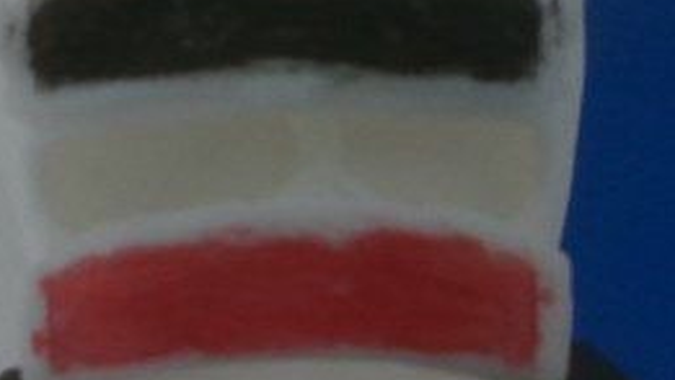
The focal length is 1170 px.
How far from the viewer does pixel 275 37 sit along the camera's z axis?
0.08 m

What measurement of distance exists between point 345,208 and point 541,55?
0.373ft

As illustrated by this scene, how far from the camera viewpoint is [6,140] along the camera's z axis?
0.631 feet

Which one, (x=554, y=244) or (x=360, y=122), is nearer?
(x=360, y=122)

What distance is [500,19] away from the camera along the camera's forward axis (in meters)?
0.08

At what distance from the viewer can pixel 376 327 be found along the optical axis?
8.1 cm

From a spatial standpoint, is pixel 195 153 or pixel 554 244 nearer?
pixel 195 153

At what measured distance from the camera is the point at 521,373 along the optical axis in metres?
0.12

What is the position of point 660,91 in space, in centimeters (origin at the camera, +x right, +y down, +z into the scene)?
(5.3, -1.6, 19.6)

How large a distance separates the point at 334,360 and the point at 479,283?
0.038 ft

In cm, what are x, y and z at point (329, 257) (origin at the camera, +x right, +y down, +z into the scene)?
(-0.1, 0.5, 8.1)

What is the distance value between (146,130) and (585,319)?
0.452 ft

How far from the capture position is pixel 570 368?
0.11m

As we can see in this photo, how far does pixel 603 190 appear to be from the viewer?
7.88 inches

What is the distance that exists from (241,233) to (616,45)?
127mm

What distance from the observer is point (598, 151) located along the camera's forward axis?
0.650ft

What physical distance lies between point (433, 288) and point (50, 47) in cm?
3.3

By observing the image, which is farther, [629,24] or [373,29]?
[629,24]

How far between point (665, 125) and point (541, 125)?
2.3cm

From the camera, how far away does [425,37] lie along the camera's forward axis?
0.272 ft

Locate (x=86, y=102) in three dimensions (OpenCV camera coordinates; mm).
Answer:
(-18, -6, 84)
